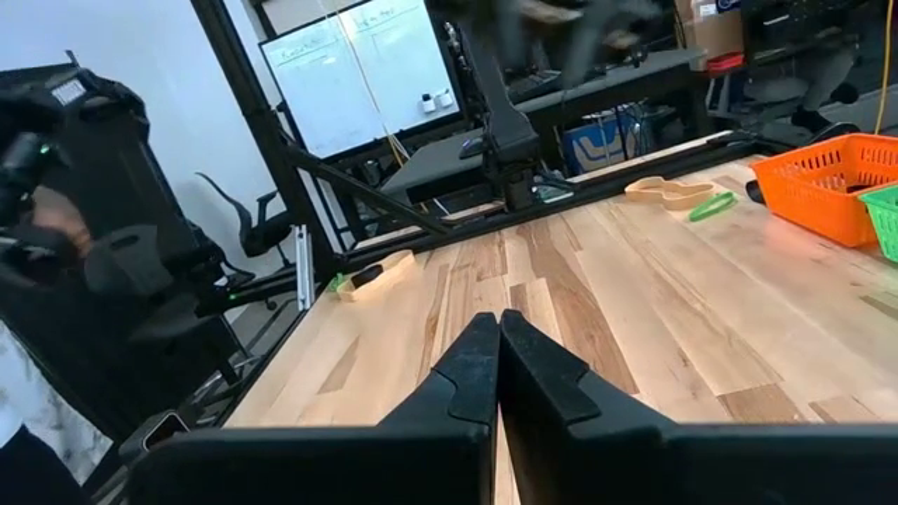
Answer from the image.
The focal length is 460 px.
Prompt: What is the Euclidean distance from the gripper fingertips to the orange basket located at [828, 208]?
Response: 43.8cm.

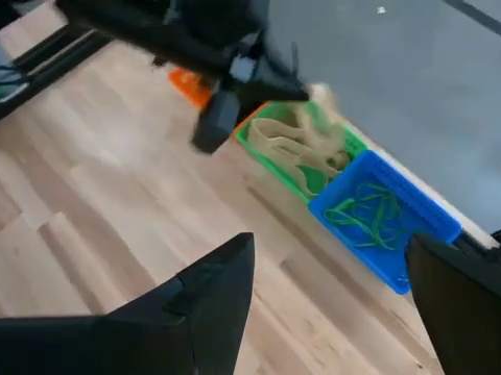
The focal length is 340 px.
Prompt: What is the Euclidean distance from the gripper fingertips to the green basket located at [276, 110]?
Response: 41.0cm.

